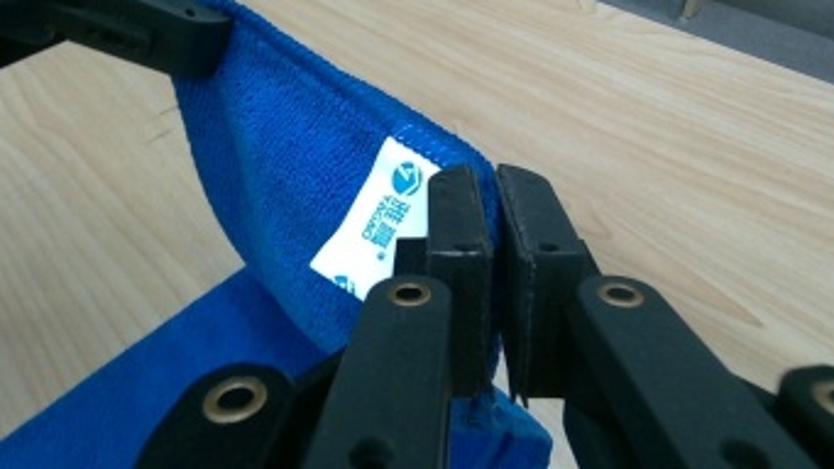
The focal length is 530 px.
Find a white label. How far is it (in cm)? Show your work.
Location: (385, 218)
Opposite edges: (344, 286), (422, 159)
Apparent size = √((422 - 344)² + (286 - 159)²) = 149 px
Actual size ≈ 2.9 cm
Distance from the camera = focal length × actual size / apparent size = 530 × 2.9 / 149 = 10.3 cm
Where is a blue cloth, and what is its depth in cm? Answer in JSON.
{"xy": [289, 123], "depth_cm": 14.1}
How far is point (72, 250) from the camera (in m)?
0.273
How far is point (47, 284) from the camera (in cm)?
25.9
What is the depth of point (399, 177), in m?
0.101
